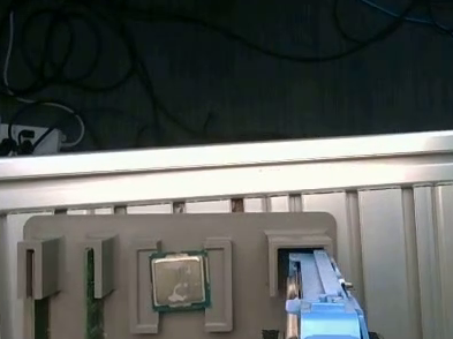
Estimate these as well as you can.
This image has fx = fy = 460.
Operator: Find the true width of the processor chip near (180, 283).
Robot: 3.4 cm
